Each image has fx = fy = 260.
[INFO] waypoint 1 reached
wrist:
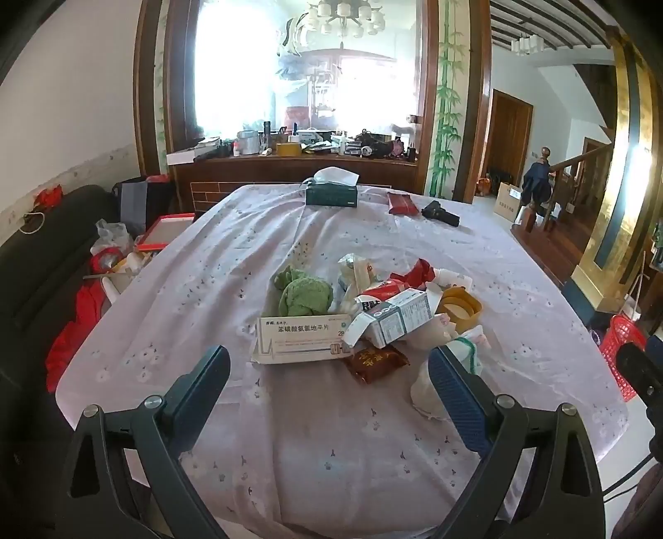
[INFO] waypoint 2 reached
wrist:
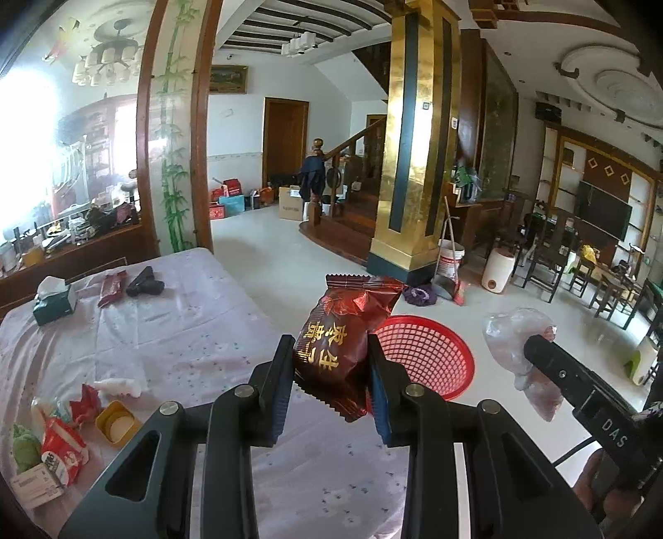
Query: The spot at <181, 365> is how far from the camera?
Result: 35.5 centimetres
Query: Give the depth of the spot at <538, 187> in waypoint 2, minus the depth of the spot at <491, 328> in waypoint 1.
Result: 295.9 centimetres
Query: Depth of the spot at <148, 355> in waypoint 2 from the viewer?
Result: 35.8 centimetres
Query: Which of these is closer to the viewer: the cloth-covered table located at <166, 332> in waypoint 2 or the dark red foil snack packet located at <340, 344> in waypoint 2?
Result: The dark red foil snack packet
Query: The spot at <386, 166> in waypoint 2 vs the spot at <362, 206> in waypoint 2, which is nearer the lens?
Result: The spot at <386, 166> in waypoint 2
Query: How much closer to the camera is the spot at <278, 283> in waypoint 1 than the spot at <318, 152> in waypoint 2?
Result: 250.3 centimetres
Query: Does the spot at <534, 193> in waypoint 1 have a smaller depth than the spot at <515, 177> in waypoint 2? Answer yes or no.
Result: Yes
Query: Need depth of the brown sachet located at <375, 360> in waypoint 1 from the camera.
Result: 25.5 centimetres
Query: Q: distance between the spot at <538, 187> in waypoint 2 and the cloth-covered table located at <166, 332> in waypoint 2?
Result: 533.3 centimetres
